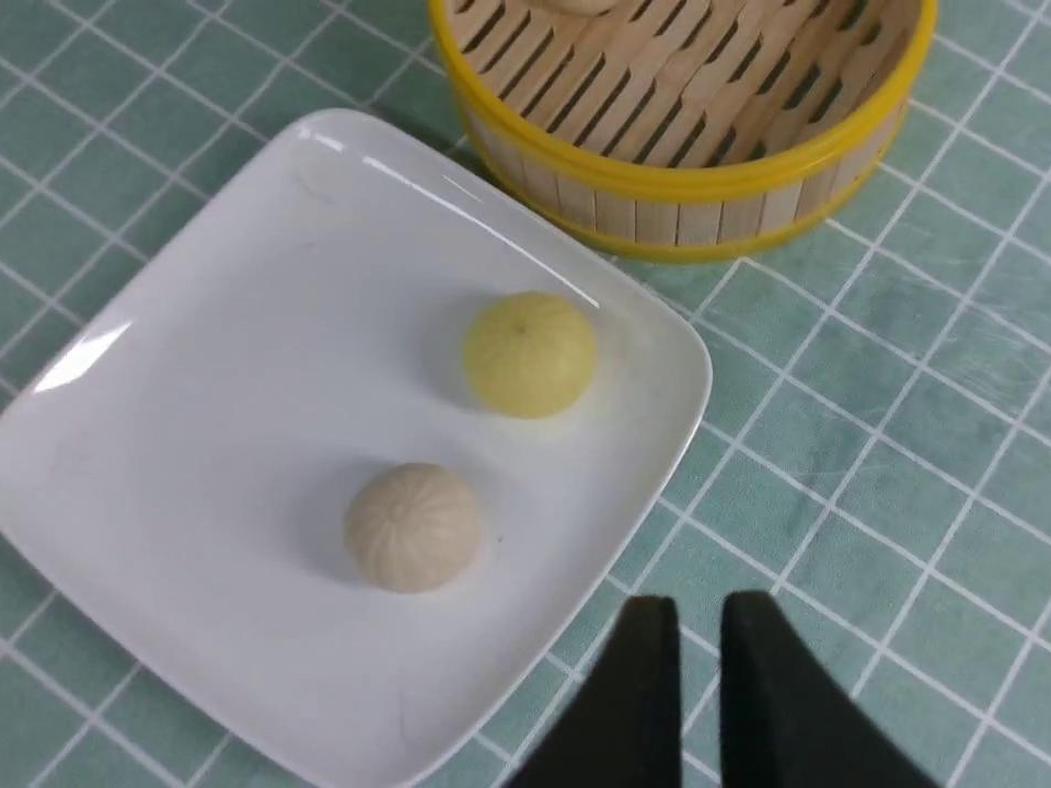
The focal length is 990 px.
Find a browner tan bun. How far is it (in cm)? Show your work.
Location: (413, 526)
Opposite edges: (354, 559), (475, 498)
Size in pixels = sqrt((475 - 354)^2 + (559 - 498)^2) = 136 px
Physical size ≈ 5.1 cm
Distance = focal length * physical size / size in pixels = 990 * 5.1 / 136 = 37.1 cm
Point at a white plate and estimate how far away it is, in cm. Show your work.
Location: (206, 382)
Opposite edges: (157, 674), (534, 217)
Size in pixels = sqrt((534 - 157)^2 + (674 - 217)^2) = 592 px
Physical size ≈ 24.7 cm
Distance = focal length * physical size / size in pixels = 990 * 24.7 / 592 = 41.3 cm
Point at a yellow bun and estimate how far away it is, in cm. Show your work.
Location: (528, 352)
Opposite edges: (462, 355), (597, 355)
Size in pixels = 597 - 462 = 135 px
Physical size ≈ 5.6 cm
Distance = focal length * physical size / size in pixels = 990 * 5.6 / 135 = 41.1 cm
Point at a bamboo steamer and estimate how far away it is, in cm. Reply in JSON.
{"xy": [678, 182], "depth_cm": 40.8}
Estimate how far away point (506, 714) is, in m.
0.397
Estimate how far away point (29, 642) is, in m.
0.417
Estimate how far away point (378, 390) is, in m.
0.446
